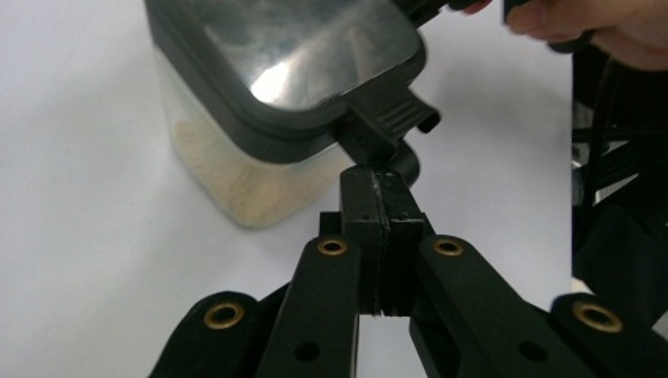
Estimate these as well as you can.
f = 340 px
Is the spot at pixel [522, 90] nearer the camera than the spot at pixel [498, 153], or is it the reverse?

The spot at pixel [498, 153]

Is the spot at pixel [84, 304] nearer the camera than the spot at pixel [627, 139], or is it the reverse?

The spot at pixel [84, 304]

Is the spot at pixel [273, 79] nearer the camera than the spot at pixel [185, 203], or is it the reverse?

The spot at pixel [273, 79]

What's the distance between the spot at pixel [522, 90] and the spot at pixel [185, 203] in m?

0.263 m

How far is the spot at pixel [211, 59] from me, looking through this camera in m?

0.094 m

